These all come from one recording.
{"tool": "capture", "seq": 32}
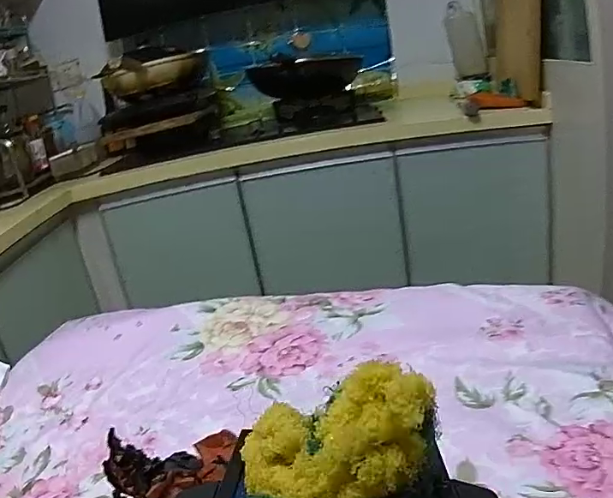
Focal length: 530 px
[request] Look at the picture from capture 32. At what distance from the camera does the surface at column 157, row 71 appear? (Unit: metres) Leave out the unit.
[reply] 1.31
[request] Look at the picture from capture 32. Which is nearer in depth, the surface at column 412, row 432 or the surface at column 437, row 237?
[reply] surface at column 412, row 432
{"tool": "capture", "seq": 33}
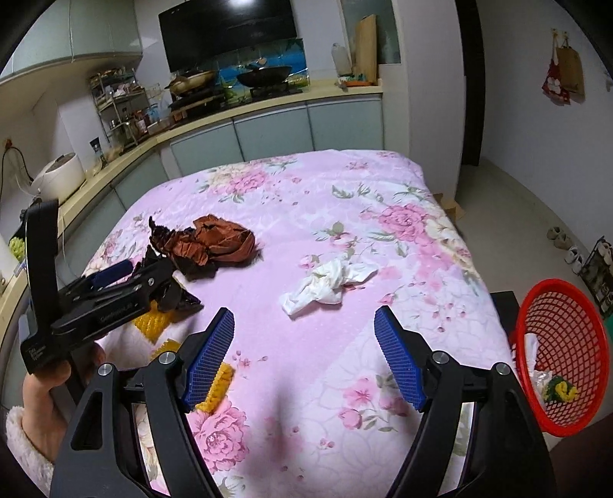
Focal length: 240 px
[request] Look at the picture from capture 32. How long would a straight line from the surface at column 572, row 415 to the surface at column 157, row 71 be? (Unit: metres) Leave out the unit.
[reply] 1.28
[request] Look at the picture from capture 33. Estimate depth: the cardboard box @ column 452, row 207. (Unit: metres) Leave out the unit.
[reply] 0.96
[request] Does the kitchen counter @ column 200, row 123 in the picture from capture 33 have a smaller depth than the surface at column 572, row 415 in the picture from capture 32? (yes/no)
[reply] No.
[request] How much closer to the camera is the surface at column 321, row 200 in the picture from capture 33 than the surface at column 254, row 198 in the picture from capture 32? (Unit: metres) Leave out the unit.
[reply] 0.89
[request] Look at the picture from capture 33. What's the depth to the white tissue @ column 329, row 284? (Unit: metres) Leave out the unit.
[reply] 0.21
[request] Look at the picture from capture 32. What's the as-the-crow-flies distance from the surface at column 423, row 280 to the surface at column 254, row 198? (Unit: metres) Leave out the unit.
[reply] 0.46
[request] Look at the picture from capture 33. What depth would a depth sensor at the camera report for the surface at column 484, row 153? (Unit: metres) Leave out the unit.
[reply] 1.70
